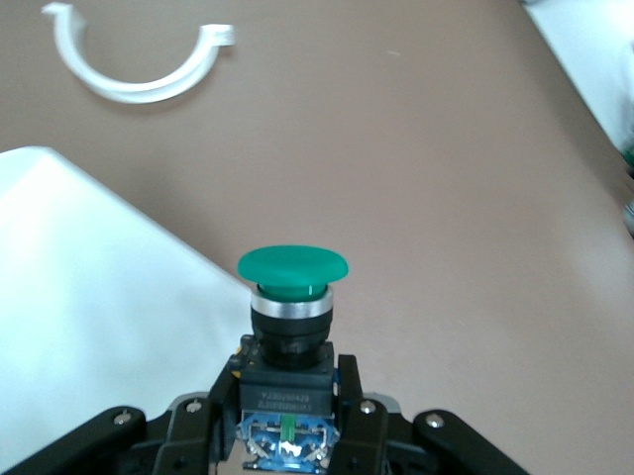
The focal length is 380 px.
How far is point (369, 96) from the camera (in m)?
0.434
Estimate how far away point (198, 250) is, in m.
0.384
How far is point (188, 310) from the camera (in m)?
0.335
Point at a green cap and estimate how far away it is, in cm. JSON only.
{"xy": [289, 272], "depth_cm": 13.0}
